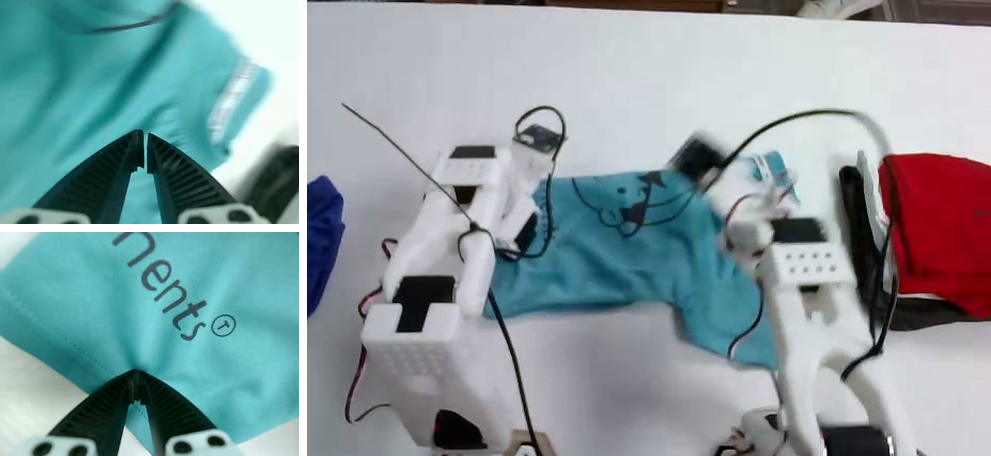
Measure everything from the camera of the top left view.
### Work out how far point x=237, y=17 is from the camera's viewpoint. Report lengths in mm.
Its depth is about 204 millimeters.

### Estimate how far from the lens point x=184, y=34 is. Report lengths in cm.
It's 19.2 centimeters away.

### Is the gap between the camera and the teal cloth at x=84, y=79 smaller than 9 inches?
Yes.

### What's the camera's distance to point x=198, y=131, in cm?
Estimated at 20.3 centimeters.

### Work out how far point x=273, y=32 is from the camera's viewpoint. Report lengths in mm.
Maybe 215 millimeters.

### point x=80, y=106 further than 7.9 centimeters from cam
Yes.

